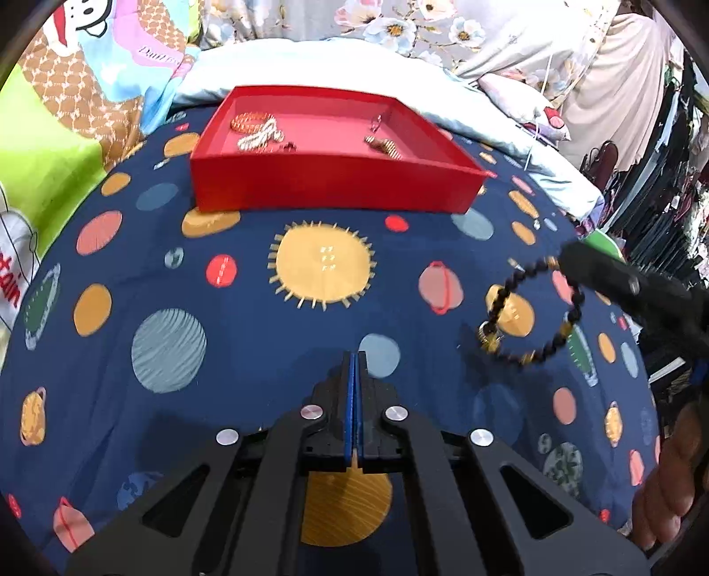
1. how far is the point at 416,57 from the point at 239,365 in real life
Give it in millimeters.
1353 millimeters.
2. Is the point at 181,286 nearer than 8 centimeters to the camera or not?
No.
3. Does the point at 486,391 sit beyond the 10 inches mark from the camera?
No.
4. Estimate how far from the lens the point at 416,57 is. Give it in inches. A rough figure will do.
34 inches.
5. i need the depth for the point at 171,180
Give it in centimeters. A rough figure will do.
20 centimeters.
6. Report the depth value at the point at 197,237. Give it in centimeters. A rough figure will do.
16 centimeters.
